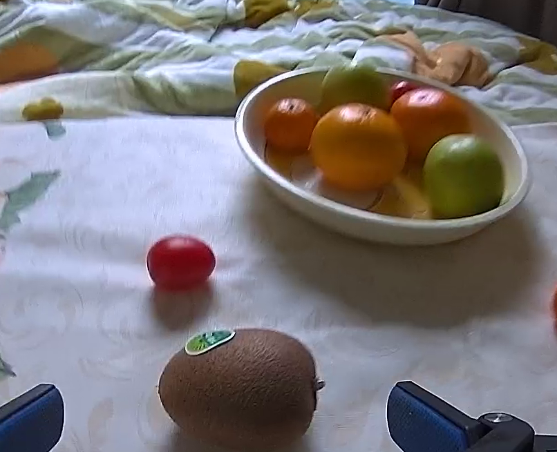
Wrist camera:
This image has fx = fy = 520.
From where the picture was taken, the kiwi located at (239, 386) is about 17.9 centimeters away.
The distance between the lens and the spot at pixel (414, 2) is 142.3 centimeters.
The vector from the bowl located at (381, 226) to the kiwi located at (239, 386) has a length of 11.7 centimeters.
